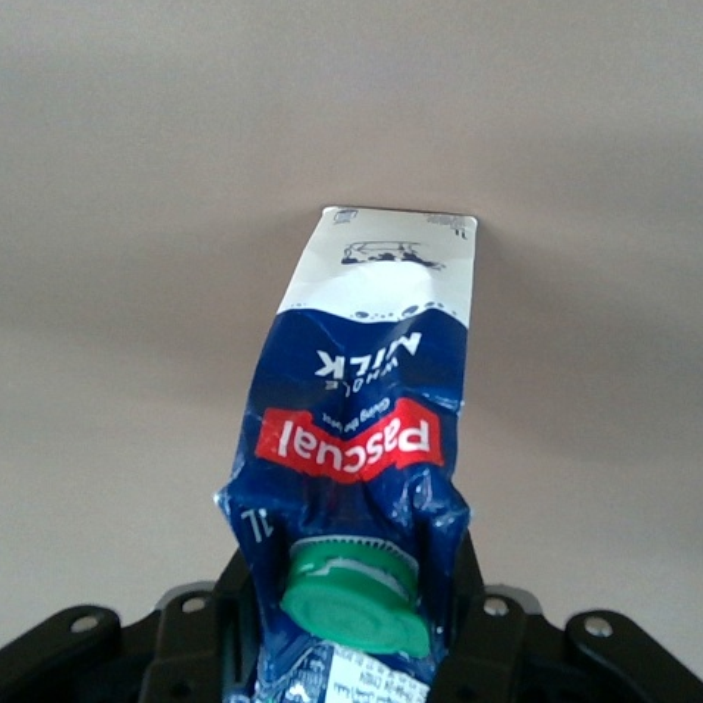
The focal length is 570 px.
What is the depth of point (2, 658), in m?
0.099
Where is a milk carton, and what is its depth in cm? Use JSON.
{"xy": [366, 393], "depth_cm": 15.3}
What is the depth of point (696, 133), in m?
0.243
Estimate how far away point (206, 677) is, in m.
0.089
